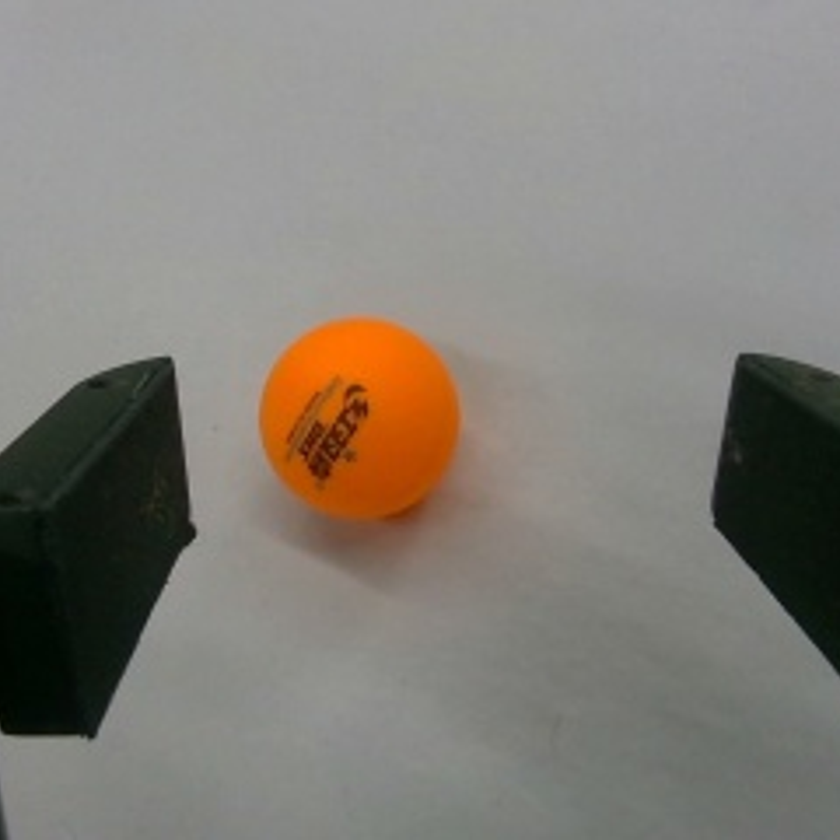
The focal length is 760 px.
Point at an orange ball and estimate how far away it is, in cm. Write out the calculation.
Location: (358, 404)
Edge pixels: (260, 418), (460, 418)
Span in the image = 460 - 260 = 200 px
Physical span ≈ 3.8 cm
Depth = focal length · physical span / span in the image = 760 · 3.8 / 200 = 14.4 cm
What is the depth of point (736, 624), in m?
0.137
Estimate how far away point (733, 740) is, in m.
0.127
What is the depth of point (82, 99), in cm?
27.6
